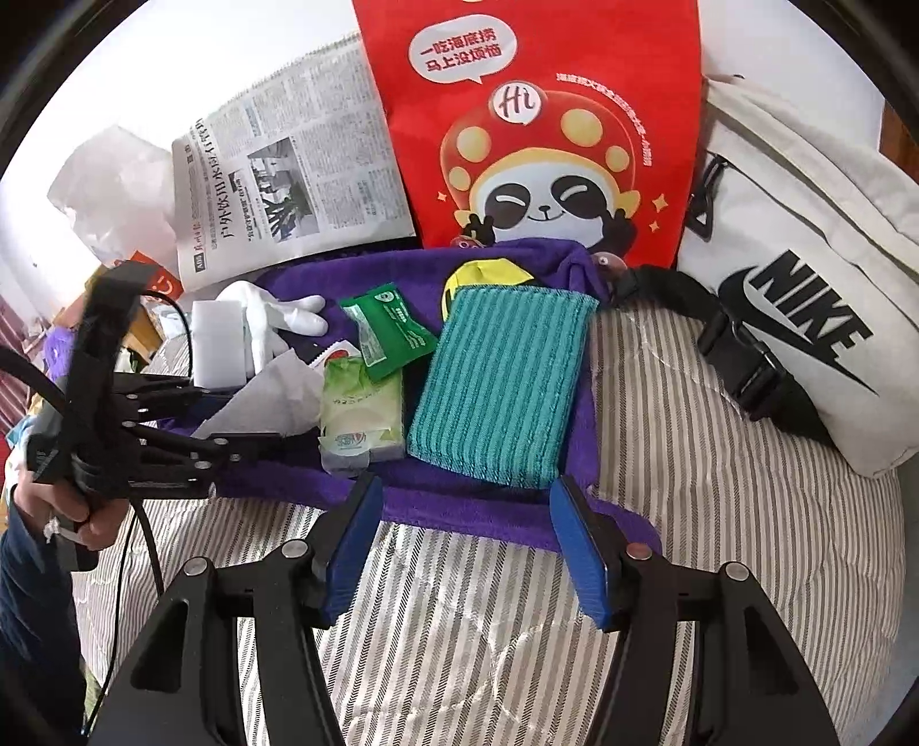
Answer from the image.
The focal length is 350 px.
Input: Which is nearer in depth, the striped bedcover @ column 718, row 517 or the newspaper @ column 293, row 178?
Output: The striped bedcover is nearer.
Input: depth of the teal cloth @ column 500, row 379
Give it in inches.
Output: Depth: 7.4 in.
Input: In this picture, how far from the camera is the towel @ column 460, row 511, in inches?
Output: 6.4 in, roughly.
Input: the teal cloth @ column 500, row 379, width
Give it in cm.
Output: Roughly 8.5 cm.
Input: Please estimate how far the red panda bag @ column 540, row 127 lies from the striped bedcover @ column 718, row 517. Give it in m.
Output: Roughly 0.274 m in a straight line.
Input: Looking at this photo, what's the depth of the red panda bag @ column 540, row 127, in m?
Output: Close to 0.188 m.
